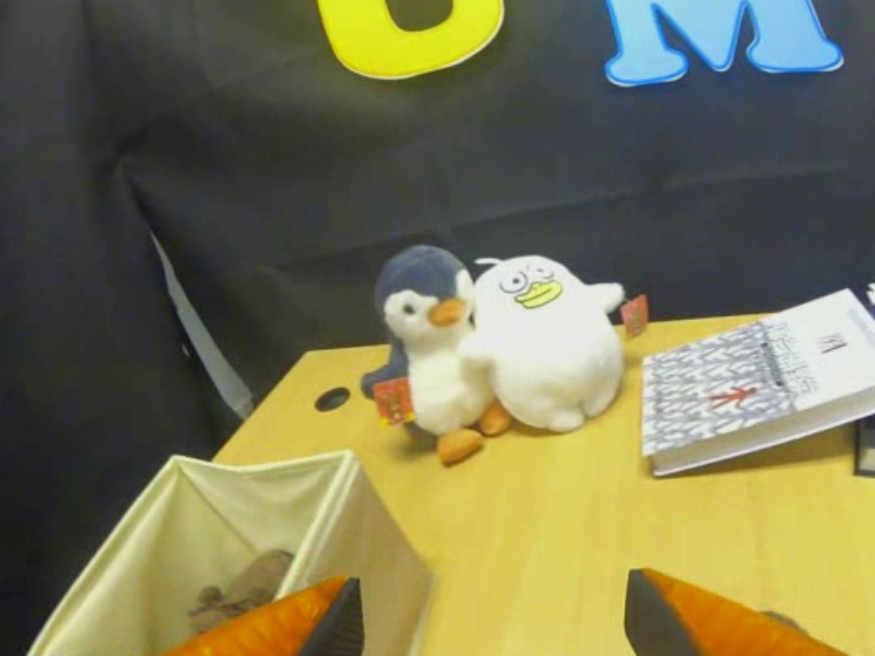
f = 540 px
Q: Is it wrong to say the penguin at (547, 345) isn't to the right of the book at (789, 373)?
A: no
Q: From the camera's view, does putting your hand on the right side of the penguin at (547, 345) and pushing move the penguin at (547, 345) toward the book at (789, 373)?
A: no
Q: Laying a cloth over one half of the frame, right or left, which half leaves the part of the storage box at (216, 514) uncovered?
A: right
